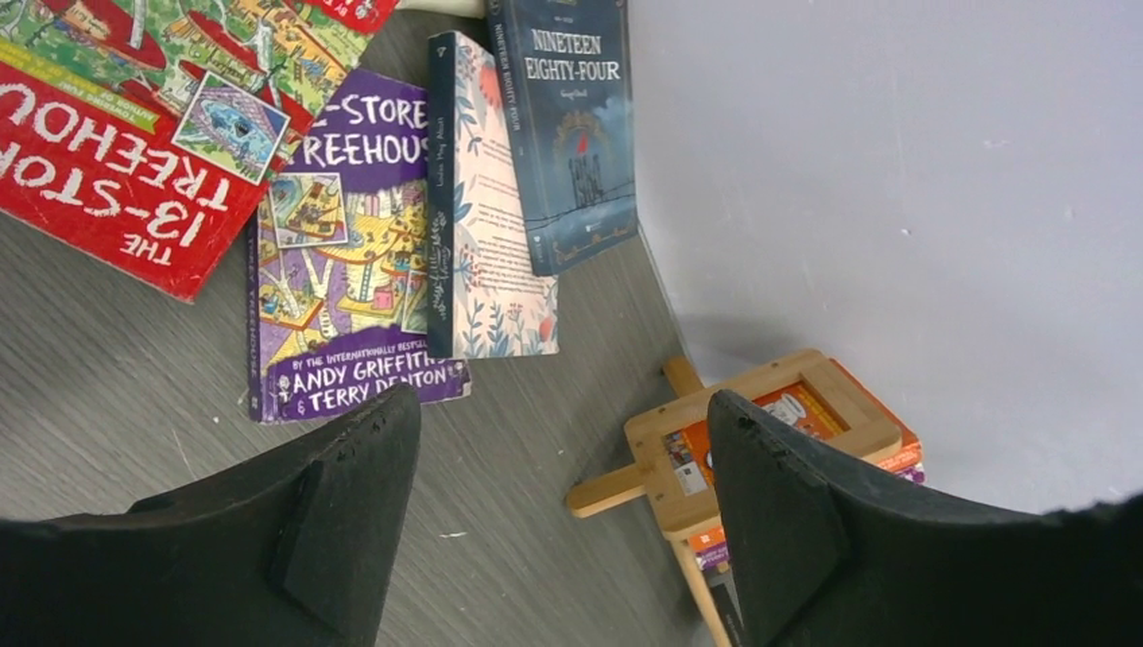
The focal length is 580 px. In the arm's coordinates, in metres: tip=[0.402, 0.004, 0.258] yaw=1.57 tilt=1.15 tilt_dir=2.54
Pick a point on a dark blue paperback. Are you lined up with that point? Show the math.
Dark blue paperback: pixel (561, 53)
Going straight down, the gripper lands at: (205, 355)
Offset right in the image ≈ 0.216 m
Offset up in the image ≈ 0.210 m
Image right, in the arm's axes = (cos(yaw), sin(yaw)) = (cos(1.57), sin(1.57)) = (0.001, 1.000)
Image up, in the arm's axes = (-sin(yaw), cos(yaw)) = (-1.000, 0.001)
Move = offset right · image right + offset up · image up = 0.216 · (0.001, 1.000) + 0.210 · (-1.000, 0.001) = (-0.210, 0.216) m
New position = tip + move = (0.402, 0.004) + (-0.210, 0.216) = (0.192, 0.220) m
Length of the move = √((-0.210)² + 0.216²) = 0.301 m
Lined up (within 0.02 m)? 0.301 ≥ 0.02, so no
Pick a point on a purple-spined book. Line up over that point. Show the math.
Purple-spined book: pixel (338, 286)
Going straight down, the gripper lands at: (205, 355)
Offset right in the image ≈ 0.060 m
Offset up in the image ≈ 0.036 m
Image right, in the arm's axes = (cos(yaw), sin(yaw)) = (cos(1.57), sin(1.57)) = (0.001, 1.000)
Image up, in the arm's axes = (-sin(yaw), cos(yaw)) = (-1.000, 0.001)
Move = offset right · image right + offset up · image up = 0.060 · (0.001, 1.000) + 0.036 · (-1.000, 0.001) = (-0.036, 0.060) m
New position = tip + move = (0.402, 0.004) + (-0.036, 0.060) = (0.366, 0.064) m
Length of the move = √((-0.036)² + 0.060²) = 0.070 m
Lined up before moving (within 0.02 m)? 0.070 ≥ 0.02, so no
